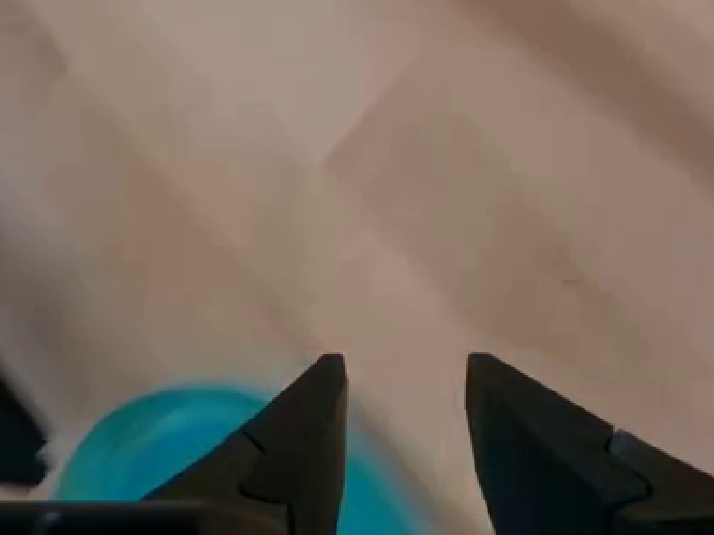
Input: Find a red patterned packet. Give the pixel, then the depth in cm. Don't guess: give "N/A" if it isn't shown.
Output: N/A
